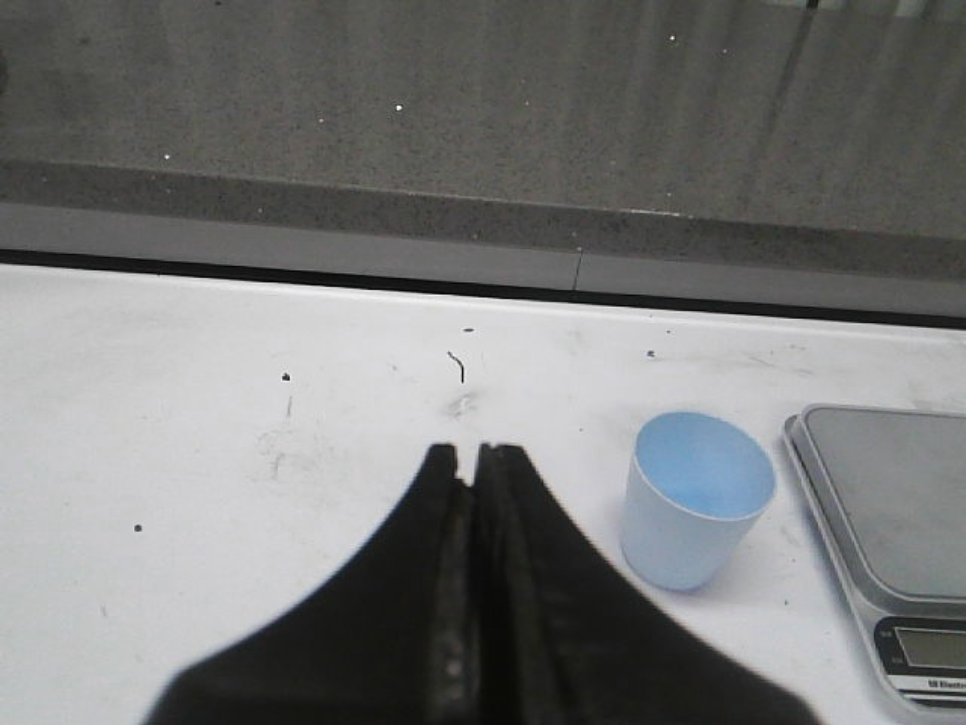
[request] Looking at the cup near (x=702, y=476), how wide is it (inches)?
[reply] approximately 3 in
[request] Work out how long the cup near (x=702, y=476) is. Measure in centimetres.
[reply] approximately 10 cm
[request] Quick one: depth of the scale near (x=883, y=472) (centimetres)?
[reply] approximately 46 cm
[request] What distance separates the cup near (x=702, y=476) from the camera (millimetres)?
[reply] approximately 443 mm
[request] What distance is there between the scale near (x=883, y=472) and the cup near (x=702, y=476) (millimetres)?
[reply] approximately 118 mm
